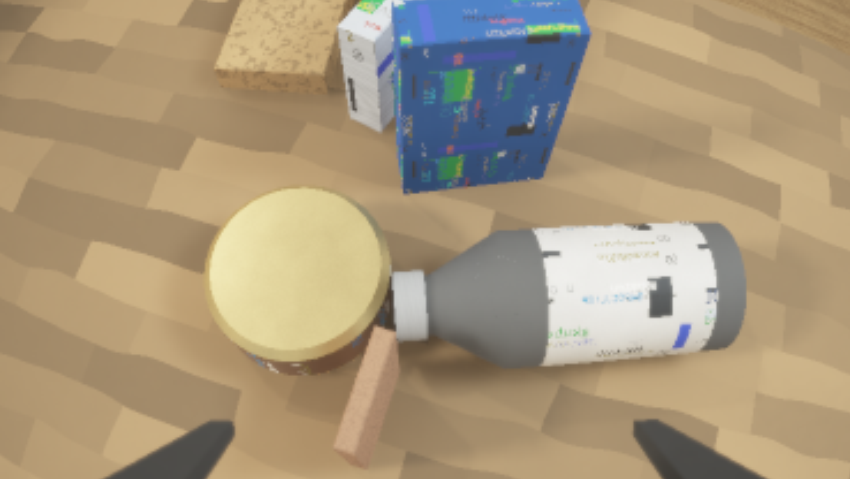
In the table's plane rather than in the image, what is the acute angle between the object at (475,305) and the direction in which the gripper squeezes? about 5°
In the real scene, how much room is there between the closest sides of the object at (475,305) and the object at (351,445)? about 0.6 centimetres
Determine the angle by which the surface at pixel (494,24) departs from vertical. about 89°
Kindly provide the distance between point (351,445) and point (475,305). about 7.6 centimetres
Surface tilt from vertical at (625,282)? about 78°
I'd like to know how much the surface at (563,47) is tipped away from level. about 89°
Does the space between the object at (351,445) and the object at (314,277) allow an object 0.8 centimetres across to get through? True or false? true
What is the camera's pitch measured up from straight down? about 25°
